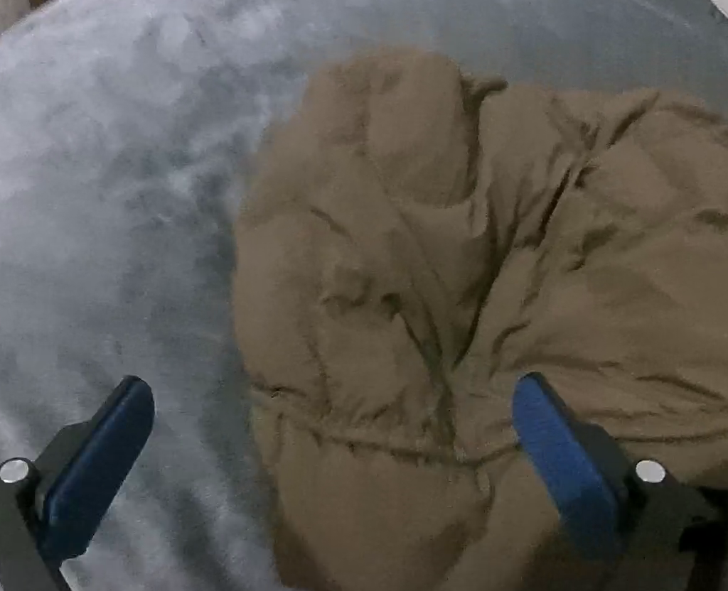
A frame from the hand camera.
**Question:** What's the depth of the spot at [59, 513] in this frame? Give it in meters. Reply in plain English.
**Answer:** Around 0.059 m.

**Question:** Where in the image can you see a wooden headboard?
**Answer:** I'd need a view that shows the wooden headboard, and this one doesn't.

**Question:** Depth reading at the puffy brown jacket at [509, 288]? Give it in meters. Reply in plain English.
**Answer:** Somewhere near 0.147 m.

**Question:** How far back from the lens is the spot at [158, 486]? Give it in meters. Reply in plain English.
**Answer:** Approximately 0.161 m.

